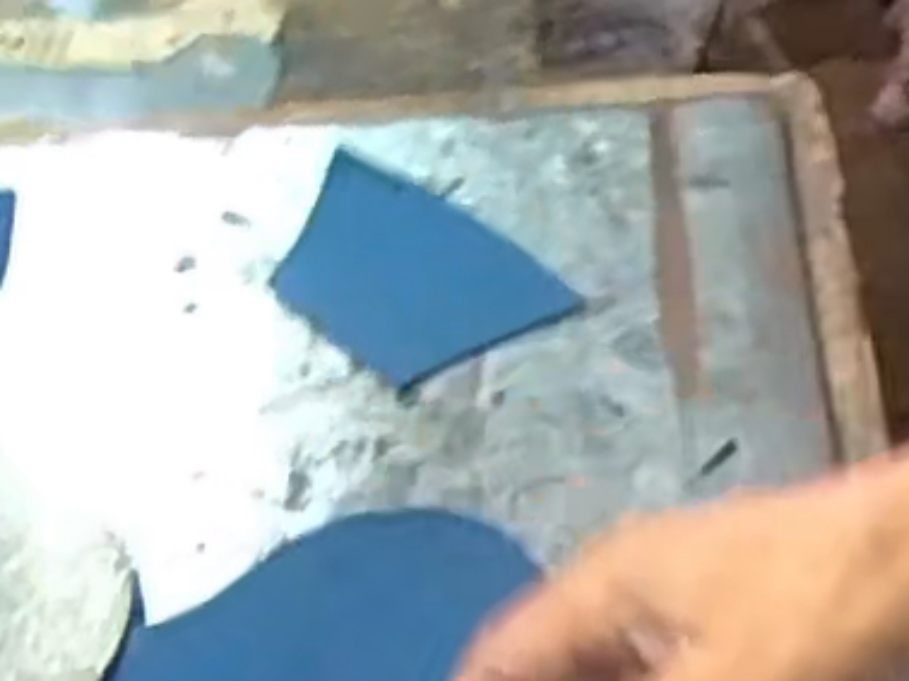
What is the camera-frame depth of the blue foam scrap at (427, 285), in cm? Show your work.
Edge pixels: (338, 151), (579, 313)
True span parallel to the image plane ≈ 10.9 cm
Span in the image = sqrt((579 - 338)^2 + (313 - 151)^2) = 290 px
Focal length ≈ 1510 px
Depth = focal length * true span / span in the image = 1510 * 10.9 / 290 = 56.8 cm
